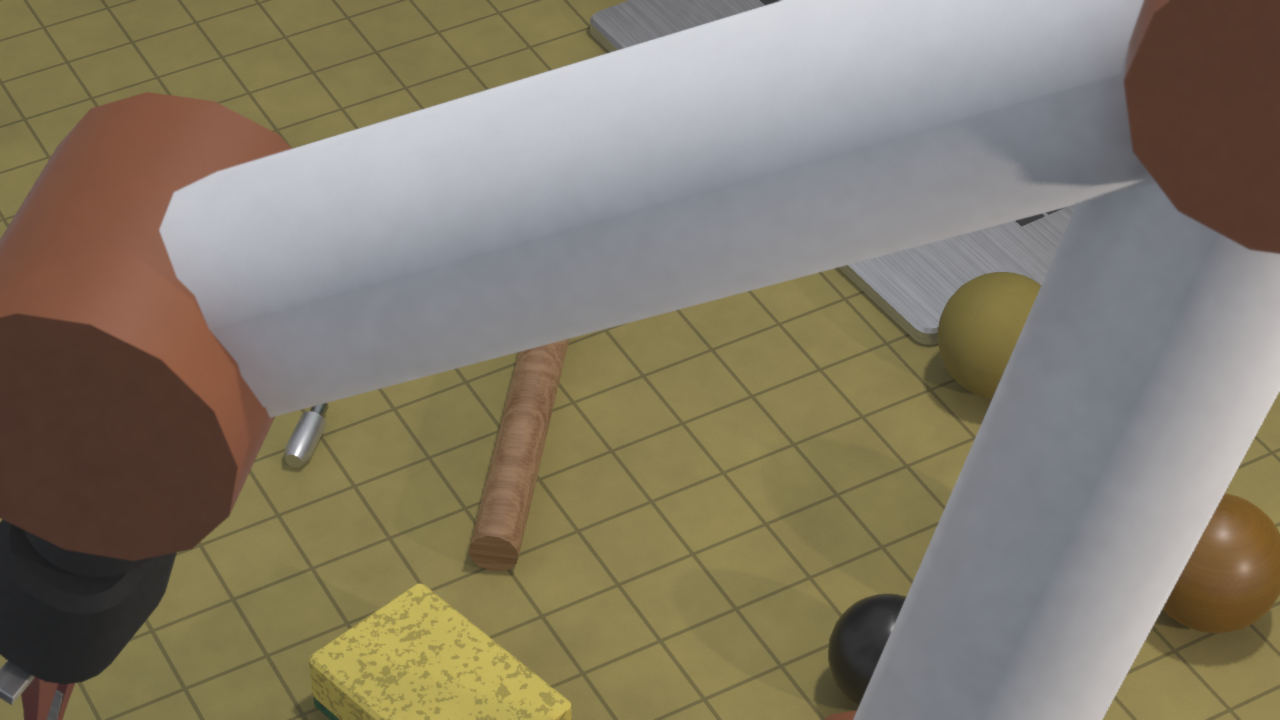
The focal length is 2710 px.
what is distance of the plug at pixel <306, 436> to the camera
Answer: 1.39 meters
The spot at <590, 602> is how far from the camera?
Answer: 1.32 meters
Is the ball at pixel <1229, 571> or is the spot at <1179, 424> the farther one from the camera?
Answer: the ball at pixel <1229, 571>
